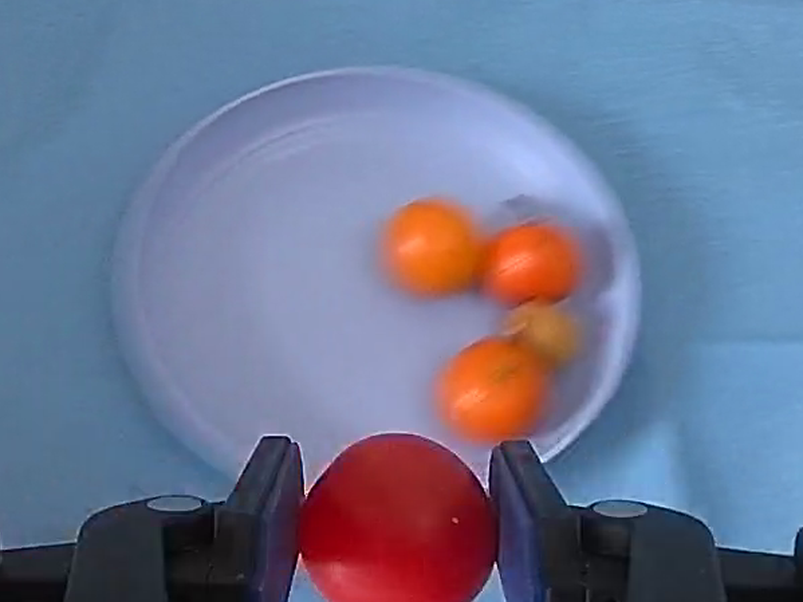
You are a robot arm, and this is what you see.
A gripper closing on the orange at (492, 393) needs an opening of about 3.8 centimetres.
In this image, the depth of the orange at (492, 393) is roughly 34.5 centimetres.
